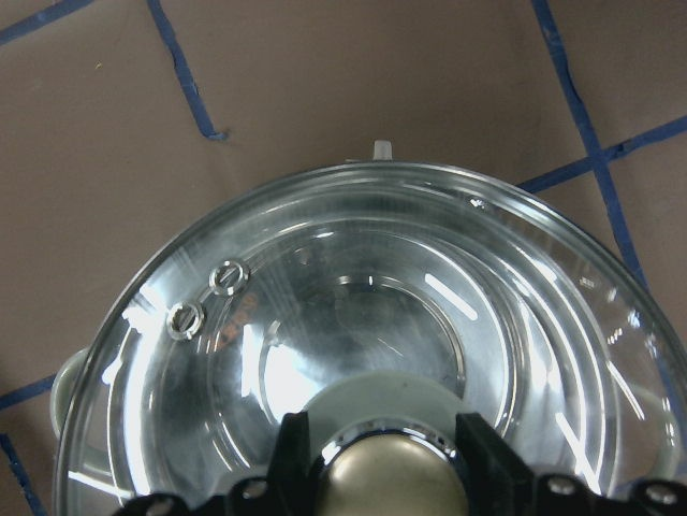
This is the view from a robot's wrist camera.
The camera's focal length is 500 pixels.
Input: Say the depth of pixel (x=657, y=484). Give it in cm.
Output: 10.9 centimetres from the camera.
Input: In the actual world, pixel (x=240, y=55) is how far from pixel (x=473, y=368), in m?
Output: Approximately 0.255 metres.
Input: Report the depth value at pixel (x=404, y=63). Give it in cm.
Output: Approximately 33.8 centimetres.
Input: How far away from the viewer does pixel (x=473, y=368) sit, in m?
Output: Roughly 0.280 metres from the viewpoint.
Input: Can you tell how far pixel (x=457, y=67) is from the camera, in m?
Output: About 0.337 metres from the camera.
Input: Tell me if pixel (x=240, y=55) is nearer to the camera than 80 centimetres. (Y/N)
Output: Y
